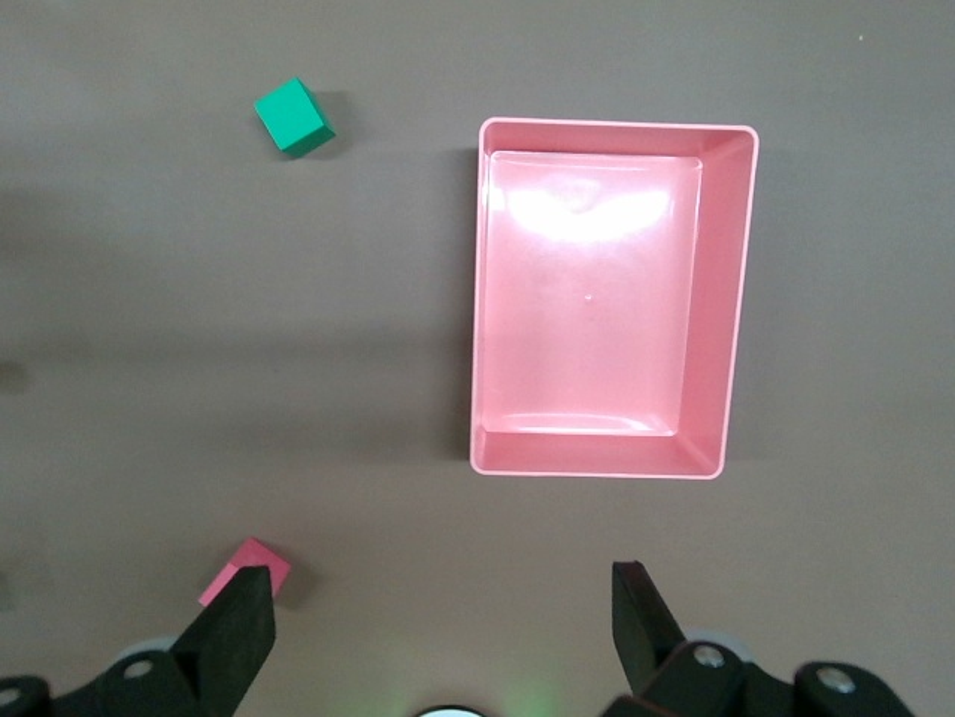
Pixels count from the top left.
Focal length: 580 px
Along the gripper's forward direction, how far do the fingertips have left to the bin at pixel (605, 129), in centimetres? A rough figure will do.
37
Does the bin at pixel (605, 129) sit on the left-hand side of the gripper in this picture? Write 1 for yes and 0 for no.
0
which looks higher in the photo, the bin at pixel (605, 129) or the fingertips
the bin at pixel (605, 129)
